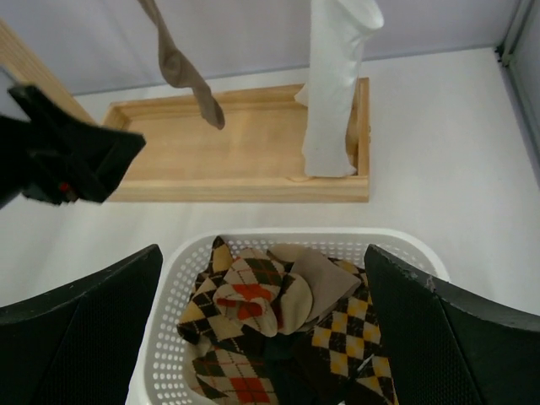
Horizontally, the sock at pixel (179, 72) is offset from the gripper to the left.
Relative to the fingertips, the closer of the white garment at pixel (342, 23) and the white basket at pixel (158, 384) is the white garment.
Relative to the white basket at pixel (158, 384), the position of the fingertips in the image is higher.
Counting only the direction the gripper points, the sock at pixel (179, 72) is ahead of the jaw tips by 31 centimetres.
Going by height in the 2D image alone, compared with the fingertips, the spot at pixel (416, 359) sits lower.
